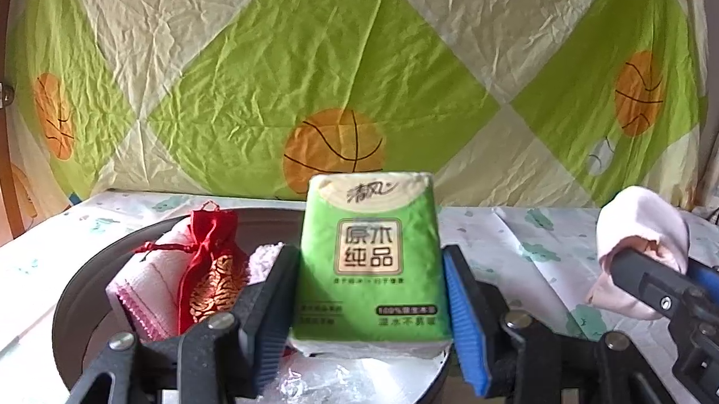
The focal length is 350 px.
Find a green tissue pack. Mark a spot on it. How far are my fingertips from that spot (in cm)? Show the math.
Where the fingertips would meet: pixel (368, 256), depth ≈ 13.1 cm
Green tissue pack: pixel (371, 280), depth ≈ 10.5 cm
Ahead = object depth - fingertip depth = 10.5 - 13.1 = -2.6 cm
Right of the fingertips ≈ 0.1 cm
Down from the fingertips ≈ 0.1 cm
Distance = √(ahead² + right² + down²) = √((-2.6)² + 0.1² + 0.1²) = 2.6 cm
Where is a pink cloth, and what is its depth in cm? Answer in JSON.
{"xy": [636, 219], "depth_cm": 11.1}
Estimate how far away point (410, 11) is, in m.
0.437
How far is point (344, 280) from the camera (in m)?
0.106
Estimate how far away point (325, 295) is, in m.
0.103
